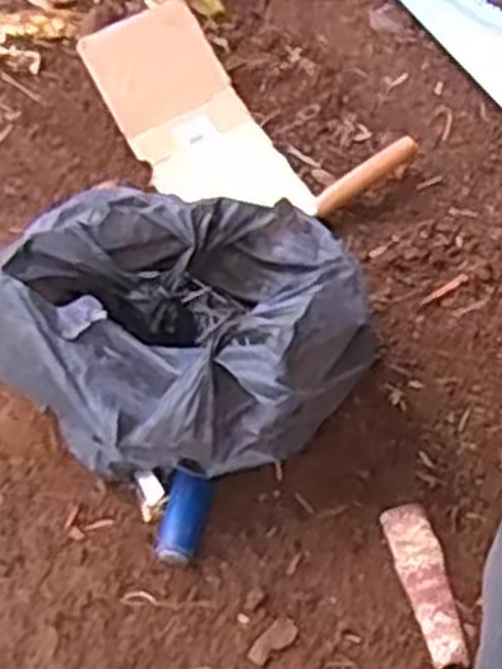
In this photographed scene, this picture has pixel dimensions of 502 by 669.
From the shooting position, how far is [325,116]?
0.838 metres

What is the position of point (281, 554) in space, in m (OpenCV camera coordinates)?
(0.021, 0.139, 0.646)

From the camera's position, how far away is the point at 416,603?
609 mm

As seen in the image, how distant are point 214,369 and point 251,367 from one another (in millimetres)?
58

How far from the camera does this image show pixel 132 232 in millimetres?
683

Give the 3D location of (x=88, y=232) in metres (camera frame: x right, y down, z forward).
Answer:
(-0.105, -0.067, 0.654)

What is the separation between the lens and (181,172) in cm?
82.9

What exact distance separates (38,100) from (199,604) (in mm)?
481

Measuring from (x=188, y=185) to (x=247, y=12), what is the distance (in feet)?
0.667

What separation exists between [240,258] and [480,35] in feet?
1.032

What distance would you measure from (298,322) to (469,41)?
445 millimetres

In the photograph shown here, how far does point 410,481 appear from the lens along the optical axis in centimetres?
65.4

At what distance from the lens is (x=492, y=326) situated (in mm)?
694

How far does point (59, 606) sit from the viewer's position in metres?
0.661

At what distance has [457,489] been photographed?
64.7 cm

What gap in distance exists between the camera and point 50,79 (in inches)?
35.55

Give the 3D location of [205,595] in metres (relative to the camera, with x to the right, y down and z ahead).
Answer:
(-0.027, 0.163, 0.645)

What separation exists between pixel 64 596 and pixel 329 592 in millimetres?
172
